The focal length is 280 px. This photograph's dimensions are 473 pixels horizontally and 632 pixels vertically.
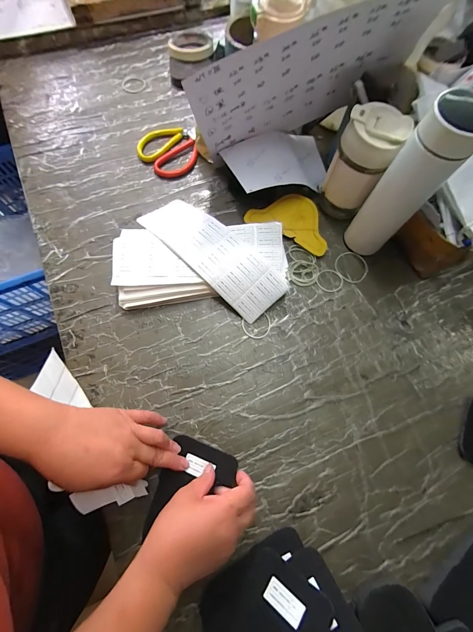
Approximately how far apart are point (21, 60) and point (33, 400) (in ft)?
2.362

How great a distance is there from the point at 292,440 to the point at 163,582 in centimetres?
20.8

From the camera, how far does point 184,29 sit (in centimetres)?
63.0

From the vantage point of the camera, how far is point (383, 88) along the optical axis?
0.448m

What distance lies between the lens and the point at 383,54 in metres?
0.394

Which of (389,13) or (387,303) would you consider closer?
(389,13)

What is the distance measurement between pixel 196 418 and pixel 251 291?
198 millimetres

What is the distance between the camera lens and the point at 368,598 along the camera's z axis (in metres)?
0.311

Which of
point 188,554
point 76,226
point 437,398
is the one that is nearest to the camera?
point 188,554

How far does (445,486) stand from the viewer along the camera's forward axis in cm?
37.5

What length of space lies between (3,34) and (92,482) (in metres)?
0.833

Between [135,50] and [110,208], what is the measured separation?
1.322 feet

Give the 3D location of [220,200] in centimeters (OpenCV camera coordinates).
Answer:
(-2.9, -20.7, 50.7)

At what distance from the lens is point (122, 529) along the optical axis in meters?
0.348

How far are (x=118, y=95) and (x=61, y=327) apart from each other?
0.484 m

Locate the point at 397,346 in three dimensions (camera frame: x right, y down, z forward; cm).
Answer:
(24.7, 4.6, 43.5)

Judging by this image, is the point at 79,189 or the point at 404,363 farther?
the point at 79,189

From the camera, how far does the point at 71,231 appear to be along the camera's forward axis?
476 millimetres

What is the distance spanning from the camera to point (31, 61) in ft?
1.927

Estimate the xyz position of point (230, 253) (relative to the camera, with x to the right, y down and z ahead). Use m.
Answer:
(-0.010, -0.094, 0.431)

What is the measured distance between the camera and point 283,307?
1.482 ft

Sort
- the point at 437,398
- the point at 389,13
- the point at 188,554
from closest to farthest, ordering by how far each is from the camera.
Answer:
the point at 188,554 < the point at 389,13 < the point at 437,398
